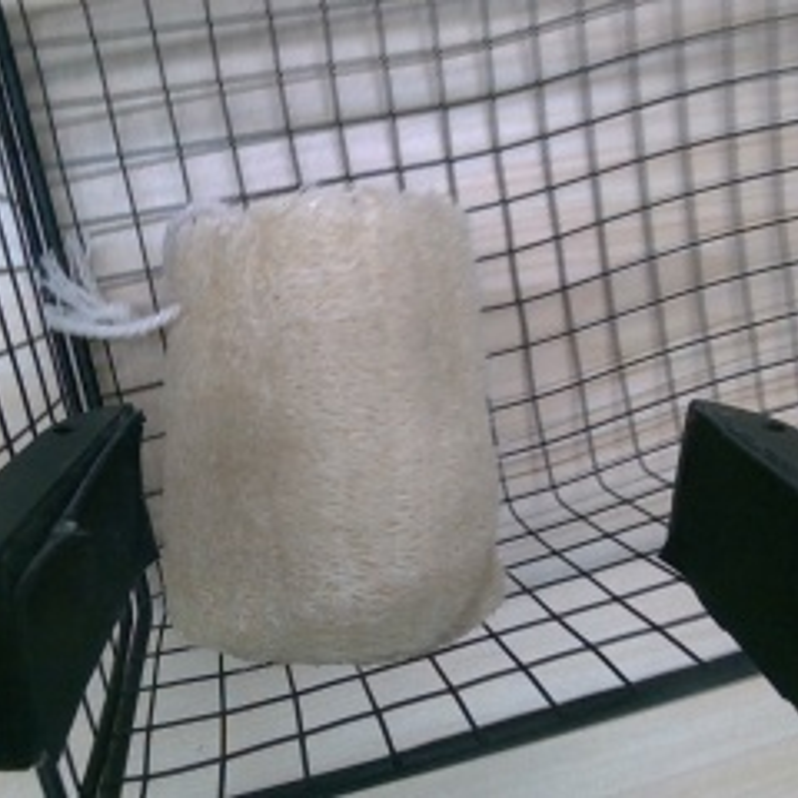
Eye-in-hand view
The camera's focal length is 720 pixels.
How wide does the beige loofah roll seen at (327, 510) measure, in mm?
57 millimeters
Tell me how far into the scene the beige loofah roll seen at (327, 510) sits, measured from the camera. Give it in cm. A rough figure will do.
12 centimeters
